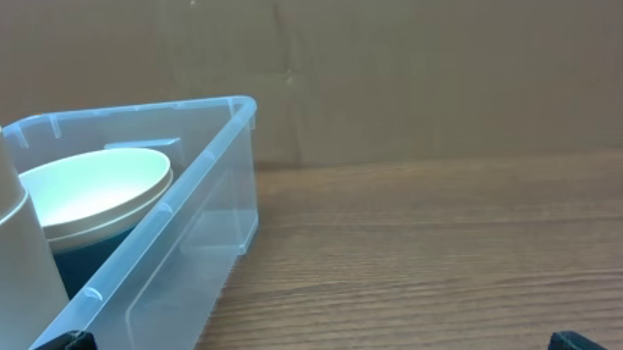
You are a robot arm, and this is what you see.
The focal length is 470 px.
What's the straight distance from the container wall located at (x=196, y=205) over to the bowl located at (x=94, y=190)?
7.7 inches
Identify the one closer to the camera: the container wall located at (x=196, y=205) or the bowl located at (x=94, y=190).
the container wall
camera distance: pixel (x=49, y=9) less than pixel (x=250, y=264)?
no
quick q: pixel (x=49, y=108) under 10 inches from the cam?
no
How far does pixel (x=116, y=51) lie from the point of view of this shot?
23.9 inches
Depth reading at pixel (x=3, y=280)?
7.5 inches
